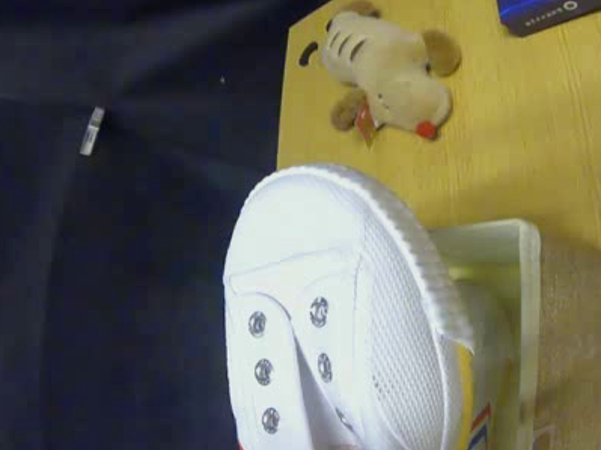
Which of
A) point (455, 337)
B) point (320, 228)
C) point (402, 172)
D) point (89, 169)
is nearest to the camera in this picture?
point (455, 337)

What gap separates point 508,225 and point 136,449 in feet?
3.137

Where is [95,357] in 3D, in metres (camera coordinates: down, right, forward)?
(0.289, -0.429, 0.914)

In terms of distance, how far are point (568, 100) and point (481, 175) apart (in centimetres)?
11.9

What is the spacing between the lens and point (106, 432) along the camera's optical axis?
0.869 meters

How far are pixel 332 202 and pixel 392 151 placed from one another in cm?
43.2

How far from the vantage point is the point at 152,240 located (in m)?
1.037

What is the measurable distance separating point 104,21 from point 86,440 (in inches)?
36.84

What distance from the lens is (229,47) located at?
977mm

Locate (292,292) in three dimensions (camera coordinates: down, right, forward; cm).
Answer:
(2.4, -0.3, 15.1)

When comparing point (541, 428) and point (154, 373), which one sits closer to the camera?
point (541, 428)

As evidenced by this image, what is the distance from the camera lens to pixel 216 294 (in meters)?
1.073

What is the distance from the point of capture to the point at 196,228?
1.092m

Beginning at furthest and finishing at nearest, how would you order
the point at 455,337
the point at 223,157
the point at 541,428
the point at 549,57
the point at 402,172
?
the point at 223,157
the point at 402,172
the point at 549,57
the point at 541,428
the point at 455,337

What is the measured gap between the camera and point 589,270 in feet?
0.844

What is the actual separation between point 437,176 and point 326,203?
374 millimetres

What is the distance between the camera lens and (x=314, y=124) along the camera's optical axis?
710 mm

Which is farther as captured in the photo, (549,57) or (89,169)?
(89,169)

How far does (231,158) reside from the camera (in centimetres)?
117.9

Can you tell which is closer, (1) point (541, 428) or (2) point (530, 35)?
(1) point (541, 428)

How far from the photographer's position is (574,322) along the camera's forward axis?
0.235m

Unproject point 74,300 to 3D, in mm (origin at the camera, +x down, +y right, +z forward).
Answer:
(160, -470, 928)

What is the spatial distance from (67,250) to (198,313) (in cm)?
32.4
